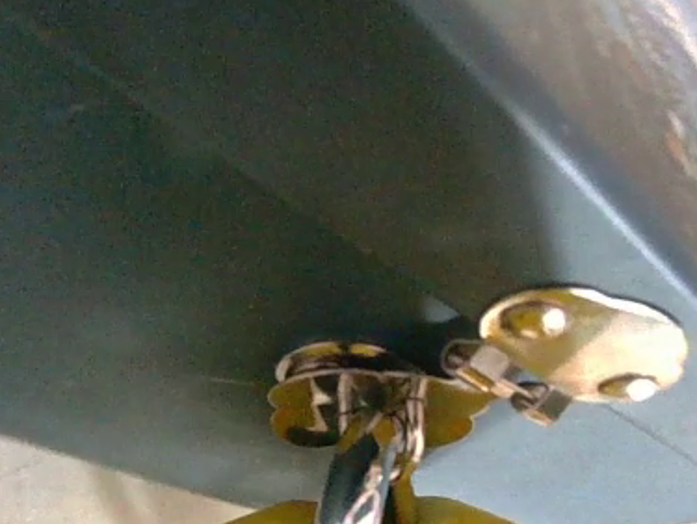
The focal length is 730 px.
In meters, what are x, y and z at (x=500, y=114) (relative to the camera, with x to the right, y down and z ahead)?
(0.009, -0.009, 0.045)

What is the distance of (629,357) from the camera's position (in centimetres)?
6.1

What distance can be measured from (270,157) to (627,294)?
0.102 feet

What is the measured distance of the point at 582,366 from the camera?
61 mm

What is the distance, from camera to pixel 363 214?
0.051m

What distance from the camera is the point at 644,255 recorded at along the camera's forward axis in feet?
0.180

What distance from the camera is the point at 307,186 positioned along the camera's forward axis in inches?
1.93

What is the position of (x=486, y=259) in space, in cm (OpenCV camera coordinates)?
(1.0, 0.0, 5.4)

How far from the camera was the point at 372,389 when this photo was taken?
0.253ft

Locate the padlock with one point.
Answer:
(337, 406)

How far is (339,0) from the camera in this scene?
0.039 m

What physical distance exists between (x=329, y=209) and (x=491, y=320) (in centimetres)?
1.7

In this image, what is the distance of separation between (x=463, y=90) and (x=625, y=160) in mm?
17

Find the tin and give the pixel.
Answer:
(236, 97)

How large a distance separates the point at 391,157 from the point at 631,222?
0.019 m

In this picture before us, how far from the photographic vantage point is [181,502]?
0.417 feet
